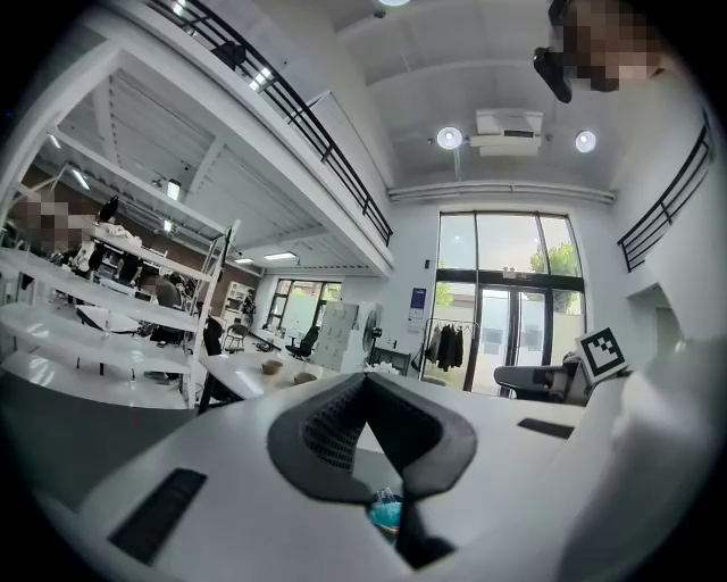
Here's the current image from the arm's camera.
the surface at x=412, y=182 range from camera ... 4.626 meters
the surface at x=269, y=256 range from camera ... 4.031 meters
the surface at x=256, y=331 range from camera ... 5.948 meters
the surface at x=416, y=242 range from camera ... 4.227 meters
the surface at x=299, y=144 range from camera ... 1.483 meters
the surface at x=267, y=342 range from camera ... 5.516 meters
